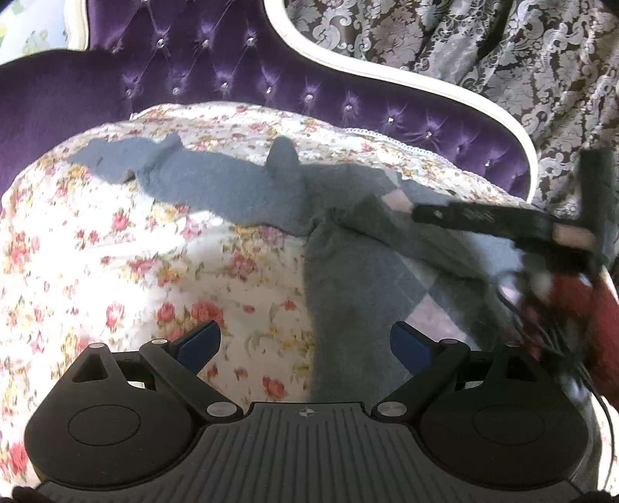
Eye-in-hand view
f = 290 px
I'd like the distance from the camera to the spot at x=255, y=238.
0.262 m
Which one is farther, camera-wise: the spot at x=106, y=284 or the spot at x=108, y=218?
The spot at x=108, y=218
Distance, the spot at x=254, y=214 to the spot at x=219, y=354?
0.147 m
